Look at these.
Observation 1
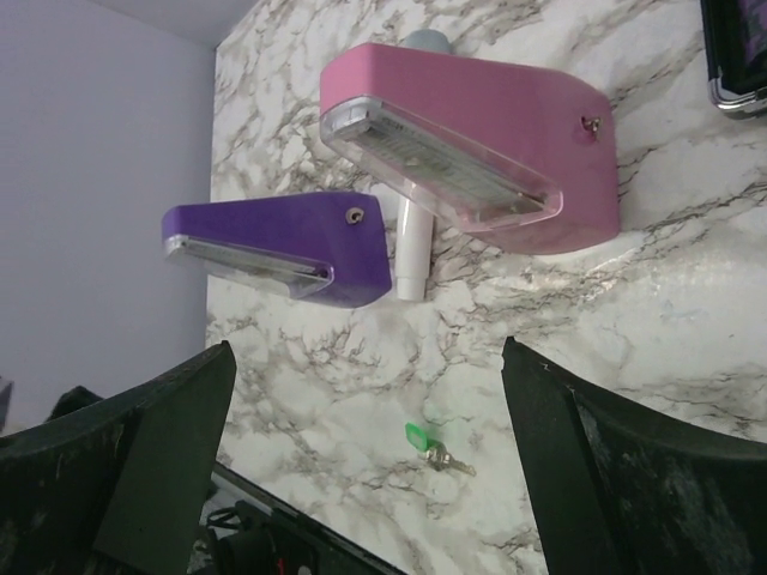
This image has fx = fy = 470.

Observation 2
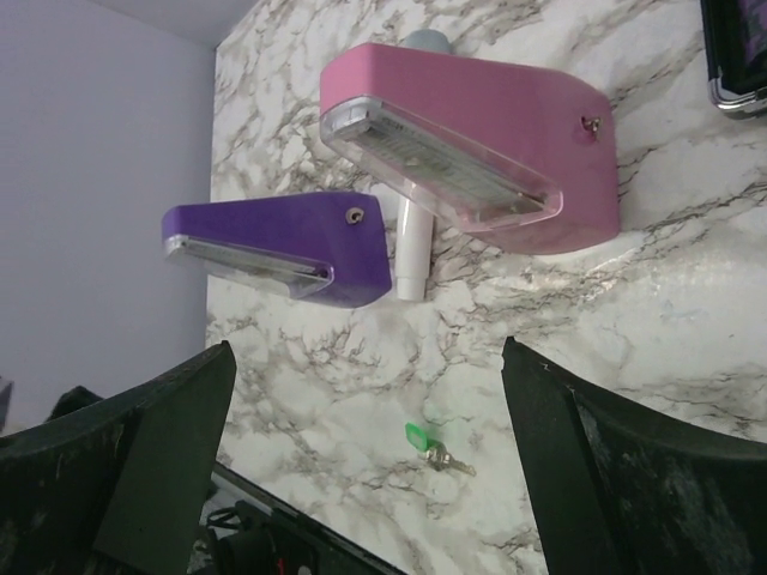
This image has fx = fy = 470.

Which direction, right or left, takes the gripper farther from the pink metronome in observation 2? left
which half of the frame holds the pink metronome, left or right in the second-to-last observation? right
